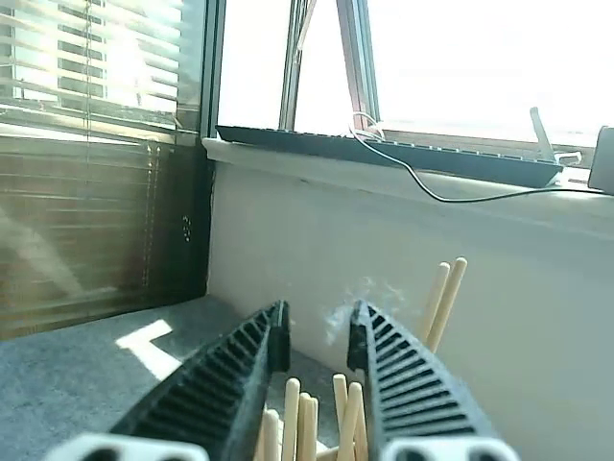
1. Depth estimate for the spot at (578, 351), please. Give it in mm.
381
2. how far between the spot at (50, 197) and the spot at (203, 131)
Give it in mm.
245
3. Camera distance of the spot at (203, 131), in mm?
713
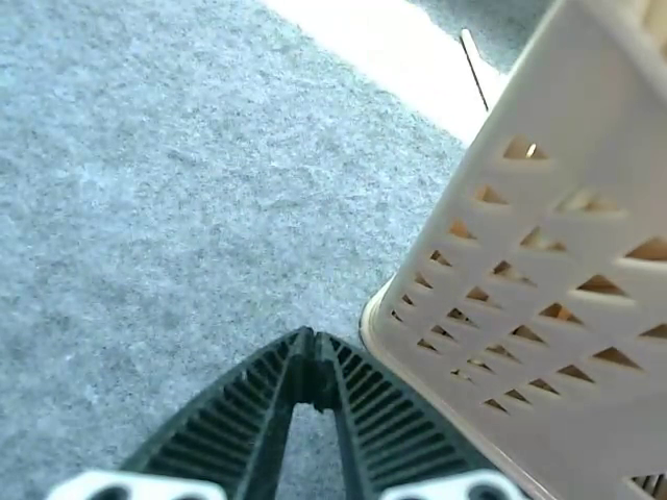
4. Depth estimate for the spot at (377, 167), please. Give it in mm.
253
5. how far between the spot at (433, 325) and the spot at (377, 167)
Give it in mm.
118
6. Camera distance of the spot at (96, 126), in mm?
228
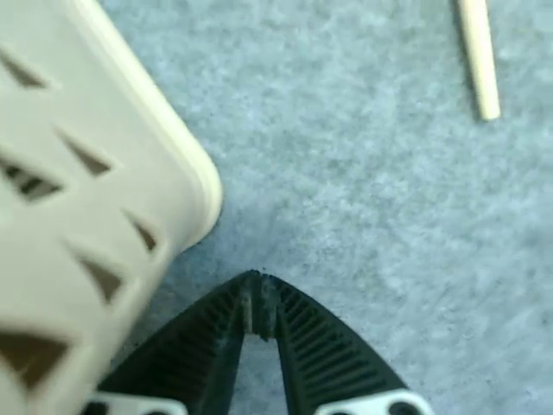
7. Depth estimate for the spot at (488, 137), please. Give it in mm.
115
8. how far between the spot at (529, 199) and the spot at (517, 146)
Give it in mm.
17
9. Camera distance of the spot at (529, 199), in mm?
120
